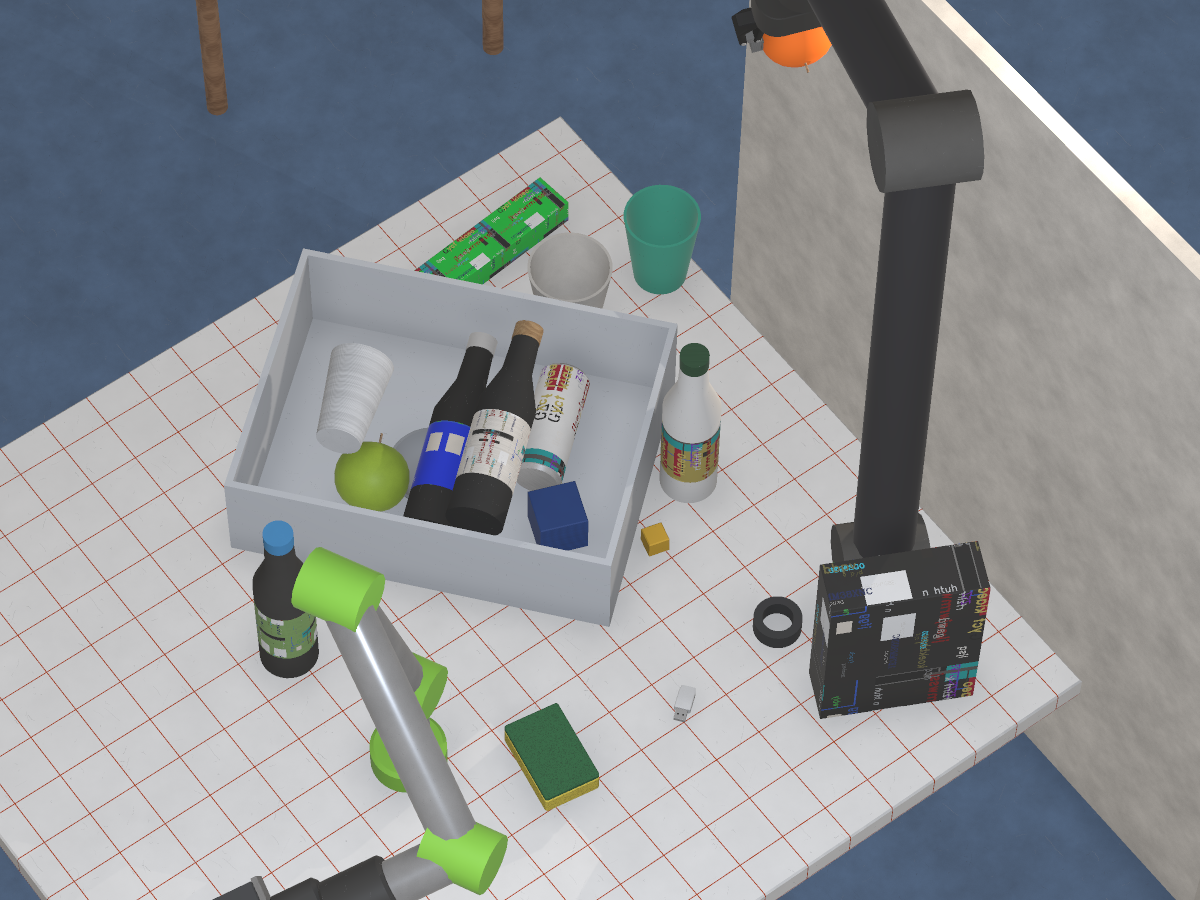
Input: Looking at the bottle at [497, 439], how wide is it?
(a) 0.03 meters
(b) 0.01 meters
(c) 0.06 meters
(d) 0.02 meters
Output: c
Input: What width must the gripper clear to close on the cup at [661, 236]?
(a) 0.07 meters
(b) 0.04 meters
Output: a
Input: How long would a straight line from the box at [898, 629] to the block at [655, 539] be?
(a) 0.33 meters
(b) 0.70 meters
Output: a
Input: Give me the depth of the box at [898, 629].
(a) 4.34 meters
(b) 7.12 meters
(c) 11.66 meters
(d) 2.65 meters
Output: a
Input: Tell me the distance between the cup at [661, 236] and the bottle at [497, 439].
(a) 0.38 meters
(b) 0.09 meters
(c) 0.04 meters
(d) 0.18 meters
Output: a
